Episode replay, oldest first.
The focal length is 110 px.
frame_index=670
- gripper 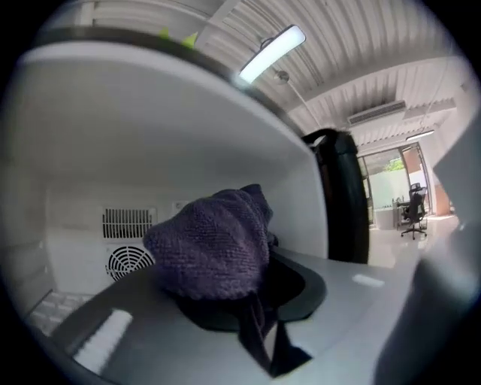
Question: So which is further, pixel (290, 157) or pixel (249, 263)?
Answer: Pixel (290, 157)

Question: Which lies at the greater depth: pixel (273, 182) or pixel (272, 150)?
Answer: Pixel (273, 182)

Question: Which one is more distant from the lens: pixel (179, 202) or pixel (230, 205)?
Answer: Pixel (179, 202)

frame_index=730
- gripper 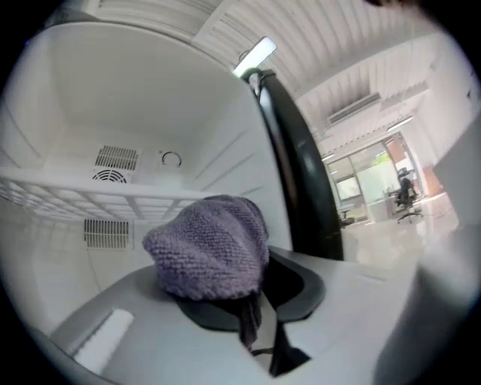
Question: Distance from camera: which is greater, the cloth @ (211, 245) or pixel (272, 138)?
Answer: Pixel (272, 138)

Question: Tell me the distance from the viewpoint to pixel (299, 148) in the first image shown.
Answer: ~0.079 meters

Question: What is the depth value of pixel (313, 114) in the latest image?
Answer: ~2.116 meters

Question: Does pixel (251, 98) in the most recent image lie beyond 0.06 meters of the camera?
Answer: Yep

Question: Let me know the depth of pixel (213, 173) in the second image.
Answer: ~0.164 meters

